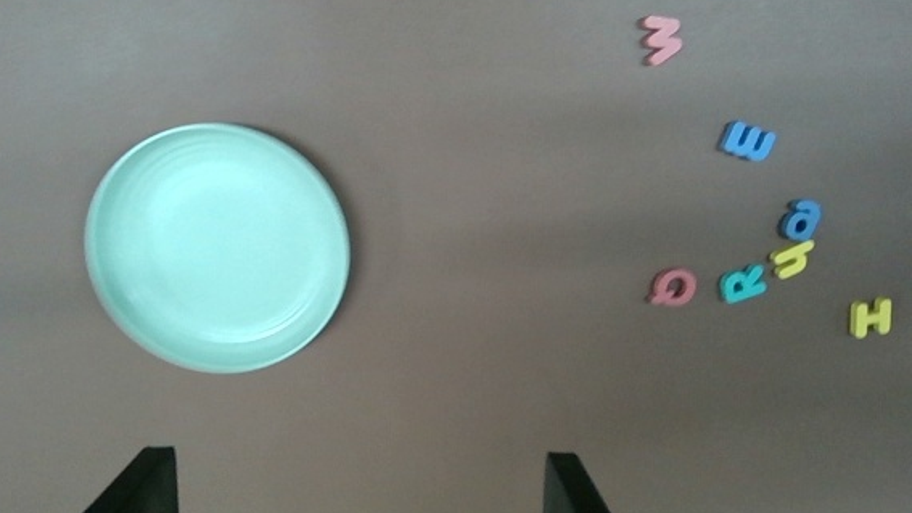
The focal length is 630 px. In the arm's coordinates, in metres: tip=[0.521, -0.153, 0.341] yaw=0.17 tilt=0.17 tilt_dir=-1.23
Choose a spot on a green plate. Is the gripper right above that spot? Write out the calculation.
Green plate: at (221, 246)
Spot straight below the gripper: (375, 215)
Offset right in the picture ≈ -0.126 m
Offset up in the picture ≈ -0.022 m
Picture right, in the arm's axes = (cos(yaw), sin(yaw)) = (cos(0.17), sin(0.17)) = (0.986, 0.169)
Picture up, in the arm's axes = (-sin(yaw), cos(yaw)) = (-0.169, 0.986)
Move = offset right * picture right + offset up * picture up = -0.126 * (0.986, 0.169) + (-0.022) * (-0.169, 0.986) = (-0.121, -0.043) m
New position = tip + move = (0.521, -0.153) + (-0.121, -0.043) = (0.400, -0.196) m
Distance to move = sqrt((-0.121)^2 + (-0.043)^2) = 0.128 m
Lined up (within 0.02 m)? 0.128 >= 0.02, so no
